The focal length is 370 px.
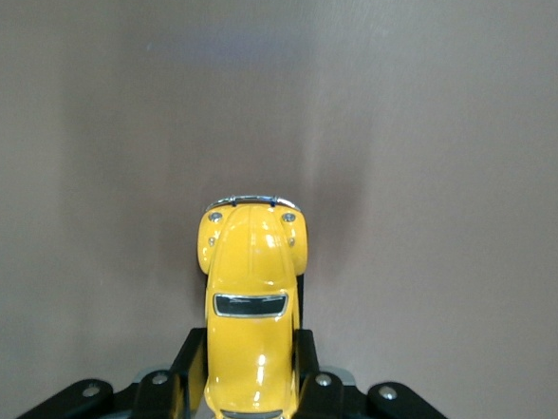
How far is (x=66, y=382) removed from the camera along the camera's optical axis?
0.17 metres

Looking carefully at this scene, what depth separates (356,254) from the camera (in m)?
0.17

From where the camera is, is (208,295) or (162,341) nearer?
(208,295)

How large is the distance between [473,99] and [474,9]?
3.7 centimetres

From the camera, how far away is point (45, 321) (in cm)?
16.7

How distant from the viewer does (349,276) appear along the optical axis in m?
0.17

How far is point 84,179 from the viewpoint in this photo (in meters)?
0.16

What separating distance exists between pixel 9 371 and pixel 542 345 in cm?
25.6

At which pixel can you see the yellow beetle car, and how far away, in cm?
(252, 311), 14.0 cm

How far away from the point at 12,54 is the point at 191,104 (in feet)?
0.25

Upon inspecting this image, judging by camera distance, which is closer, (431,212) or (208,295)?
(208,295)

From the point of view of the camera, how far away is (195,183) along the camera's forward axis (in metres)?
0.16

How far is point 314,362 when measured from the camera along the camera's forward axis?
0.13 metres

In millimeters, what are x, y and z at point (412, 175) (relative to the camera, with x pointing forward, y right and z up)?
(164, 60, 15)

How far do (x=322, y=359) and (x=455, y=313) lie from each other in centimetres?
6.8

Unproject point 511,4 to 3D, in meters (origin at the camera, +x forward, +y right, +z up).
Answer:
(0.157, 0.098, 0.087)

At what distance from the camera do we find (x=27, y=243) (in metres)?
0.16

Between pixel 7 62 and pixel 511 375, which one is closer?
pixel 7 62
